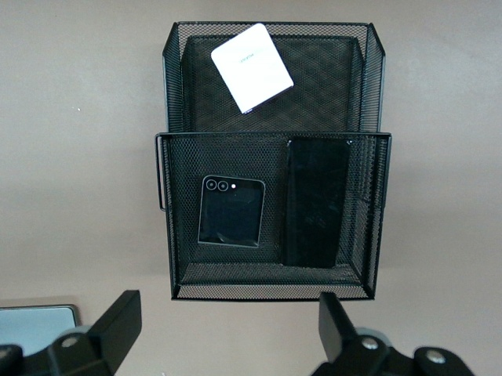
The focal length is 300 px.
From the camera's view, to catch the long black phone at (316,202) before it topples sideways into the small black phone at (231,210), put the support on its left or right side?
left

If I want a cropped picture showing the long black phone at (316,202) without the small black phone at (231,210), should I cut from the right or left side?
left

